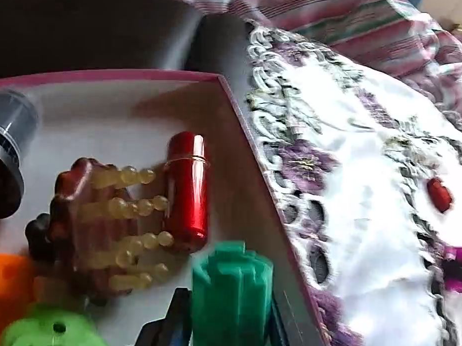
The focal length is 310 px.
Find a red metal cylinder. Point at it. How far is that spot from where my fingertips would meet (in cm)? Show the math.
Where the fingertips would meet: at (227, 296), depth ~ 13.1 cm
Red metal cylinder: at (187, 187), depth ~ 16.1 cm
Ahead = object depth - fingertip depth = 16.1 - 13.1 = 3.0 cm
Right of the fingertips ~ -2.1 cm
Down from the fingertips ~ -5.0 cm
Distance = sqrt(ahead**2 + right**2 + down**2) = sqrt(3.0**2 + (-2.1)**2 + (-5.0)**2) = 6.2 cm
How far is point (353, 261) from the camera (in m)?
0.21
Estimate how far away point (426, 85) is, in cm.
49.0
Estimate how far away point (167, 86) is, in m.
0.20
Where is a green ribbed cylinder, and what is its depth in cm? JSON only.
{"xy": [231, 317], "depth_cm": 9.7}
